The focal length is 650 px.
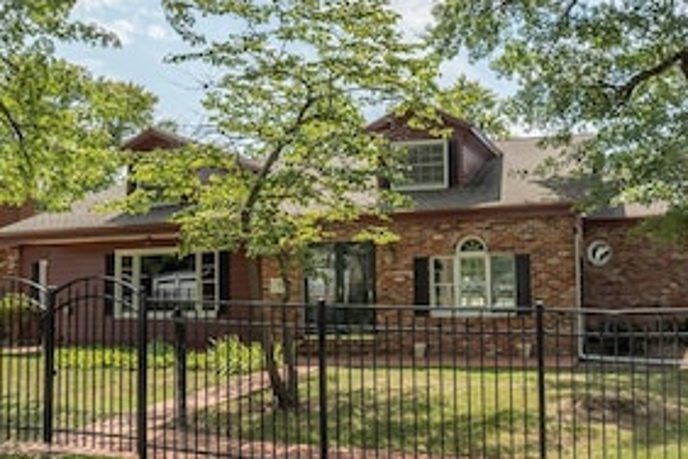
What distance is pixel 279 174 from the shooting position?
886cm

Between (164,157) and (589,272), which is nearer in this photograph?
(164,157)

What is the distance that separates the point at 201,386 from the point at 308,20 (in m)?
6.41

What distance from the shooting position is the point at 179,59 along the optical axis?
867 centimetres

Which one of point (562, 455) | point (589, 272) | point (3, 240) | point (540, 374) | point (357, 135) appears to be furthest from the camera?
point (3, 240)

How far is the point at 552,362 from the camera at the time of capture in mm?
12532

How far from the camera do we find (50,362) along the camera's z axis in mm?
7682

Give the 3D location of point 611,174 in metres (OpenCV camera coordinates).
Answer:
(4.52, -0.92, 10.18)

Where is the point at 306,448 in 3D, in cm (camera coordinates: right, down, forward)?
(-33, 240, 723)

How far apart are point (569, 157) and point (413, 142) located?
12.5 feet

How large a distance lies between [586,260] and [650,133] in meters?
5.96

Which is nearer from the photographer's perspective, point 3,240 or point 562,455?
point 562,455

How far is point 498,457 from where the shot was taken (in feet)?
19.6

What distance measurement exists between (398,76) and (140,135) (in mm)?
11678

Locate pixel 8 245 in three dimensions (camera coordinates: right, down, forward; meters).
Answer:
(-9.01, 0.49, 20.25)

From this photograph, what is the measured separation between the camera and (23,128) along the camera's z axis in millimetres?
8952

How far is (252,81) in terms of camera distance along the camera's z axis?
8457 millimetres

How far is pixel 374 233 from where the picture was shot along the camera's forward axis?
956 centimetres

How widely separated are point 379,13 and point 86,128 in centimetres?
430

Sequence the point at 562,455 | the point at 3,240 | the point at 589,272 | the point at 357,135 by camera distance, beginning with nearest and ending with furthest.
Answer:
the point at 562,455 → the point at 357,135 → the point at 589,272 → the point at 3,240

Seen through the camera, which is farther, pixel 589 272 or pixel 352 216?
pixel 589 272

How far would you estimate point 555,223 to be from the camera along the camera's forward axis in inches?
520

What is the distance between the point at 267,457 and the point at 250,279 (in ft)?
33.5
